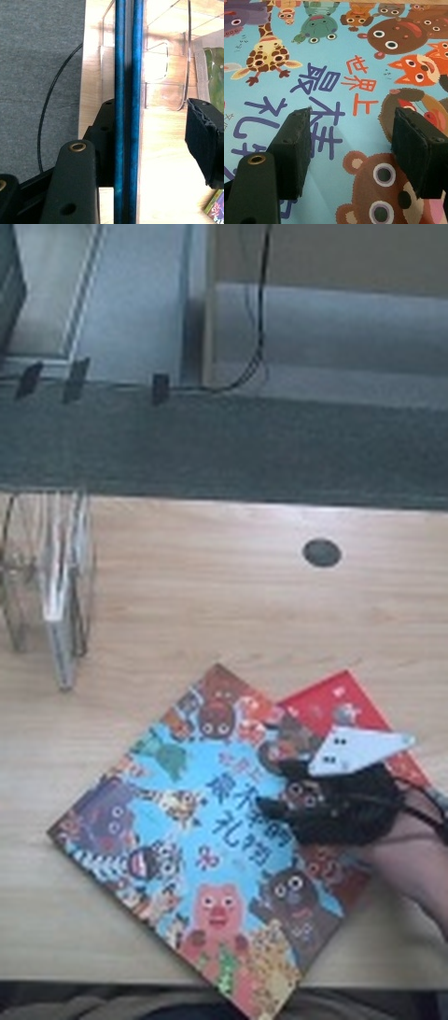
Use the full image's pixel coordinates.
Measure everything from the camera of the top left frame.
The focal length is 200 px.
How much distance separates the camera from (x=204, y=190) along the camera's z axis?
40.8 cm

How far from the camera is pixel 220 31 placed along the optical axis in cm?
28.9

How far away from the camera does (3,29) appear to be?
2.855 ft

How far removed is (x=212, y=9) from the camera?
267 mm

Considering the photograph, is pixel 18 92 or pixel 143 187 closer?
pixel 143 187

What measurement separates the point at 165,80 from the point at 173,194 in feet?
0.733

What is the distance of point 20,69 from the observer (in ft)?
2.945

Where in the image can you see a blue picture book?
[126,70]

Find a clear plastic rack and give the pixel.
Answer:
[198, 56]

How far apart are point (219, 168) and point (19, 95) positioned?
3.080 ft

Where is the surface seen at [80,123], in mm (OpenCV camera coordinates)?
(-49, 19, 333)

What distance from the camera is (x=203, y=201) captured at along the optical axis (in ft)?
1.341

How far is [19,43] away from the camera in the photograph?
34.95 inches

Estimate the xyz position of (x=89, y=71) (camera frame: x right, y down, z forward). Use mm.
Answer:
(-35, -65, 330)

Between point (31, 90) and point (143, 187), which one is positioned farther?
point (31, 90)

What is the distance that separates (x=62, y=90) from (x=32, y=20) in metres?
0.310

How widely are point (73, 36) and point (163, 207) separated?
0.810 metres

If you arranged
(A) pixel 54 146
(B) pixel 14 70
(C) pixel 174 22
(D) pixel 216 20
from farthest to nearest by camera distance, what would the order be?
(A) pixel 54 146, (B) pixel 14 70, (C) pixel 174 22, (D) pixel 216 20

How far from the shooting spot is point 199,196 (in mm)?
405
